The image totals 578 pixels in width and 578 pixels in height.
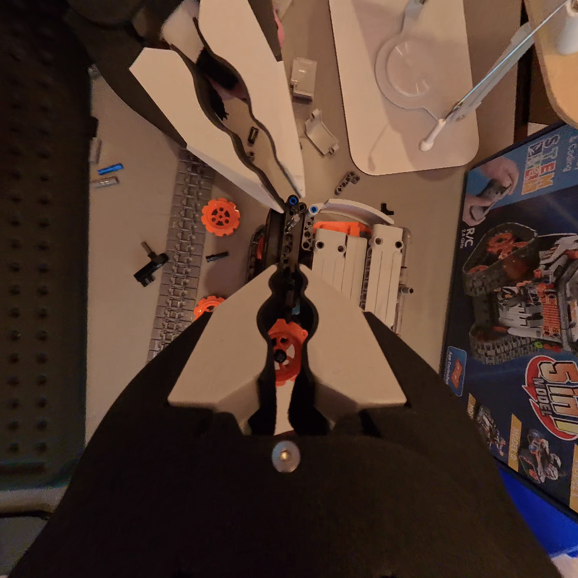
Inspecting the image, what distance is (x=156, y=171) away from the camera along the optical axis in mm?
260

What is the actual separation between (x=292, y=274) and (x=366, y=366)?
86mm

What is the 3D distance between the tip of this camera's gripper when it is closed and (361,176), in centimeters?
20.1

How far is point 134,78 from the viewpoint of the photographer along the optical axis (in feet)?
0.40

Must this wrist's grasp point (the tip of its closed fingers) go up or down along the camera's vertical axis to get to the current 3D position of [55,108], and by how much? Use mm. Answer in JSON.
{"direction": "up", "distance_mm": 155}

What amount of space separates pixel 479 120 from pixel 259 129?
10.97 inches

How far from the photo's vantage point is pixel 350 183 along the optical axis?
28.8 cm

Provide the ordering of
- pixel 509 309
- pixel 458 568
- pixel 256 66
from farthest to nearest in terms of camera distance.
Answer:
pixel 509 309 → pixel 256 66 → pixel 458 568

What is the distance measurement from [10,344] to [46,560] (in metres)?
0.29

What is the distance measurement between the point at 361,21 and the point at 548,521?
0.57 metres

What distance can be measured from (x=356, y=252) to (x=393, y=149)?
0.648ft

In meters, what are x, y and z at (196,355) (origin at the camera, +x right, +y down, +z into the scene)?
(-0.029, 0.021, 0.076)

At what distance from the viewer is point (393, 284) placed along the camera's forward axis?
175 mm

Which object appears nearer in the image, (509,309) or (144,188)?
(509,309)

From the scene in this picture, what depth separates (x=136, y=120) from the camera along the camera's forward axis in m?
0.26

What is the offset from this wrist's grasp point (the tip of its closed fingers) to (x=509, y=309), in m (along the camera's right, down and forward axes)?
(0.213, 0.035, 0.083)

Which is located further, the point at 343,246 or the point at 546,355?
the point at 546,355

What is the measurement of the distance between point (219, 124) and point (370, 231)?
121mm

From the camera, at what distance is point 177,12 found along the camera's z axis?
123 millimetres

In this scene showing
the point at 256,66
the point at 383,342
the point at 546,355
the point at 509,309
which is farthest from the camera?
the point at 509,309

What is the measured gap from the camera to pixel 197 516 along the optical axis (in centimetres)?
4.2

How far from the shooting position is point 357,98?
0.930ft

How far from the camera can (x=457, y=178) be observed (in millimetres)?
306

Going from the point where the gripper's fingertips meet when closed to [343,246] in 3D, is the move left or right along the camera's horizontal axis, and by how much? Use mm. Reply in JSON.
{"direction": "right", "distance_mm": 38}

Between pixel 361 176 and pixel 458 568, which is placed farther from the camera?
pixel 361 176

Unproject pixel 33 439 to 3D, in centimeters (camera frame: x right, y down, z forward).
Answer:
(-24.5, 14.4, 23.2)

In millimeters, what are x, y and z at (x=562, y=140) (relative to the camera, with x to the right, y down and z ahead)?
(239, -130, 211)
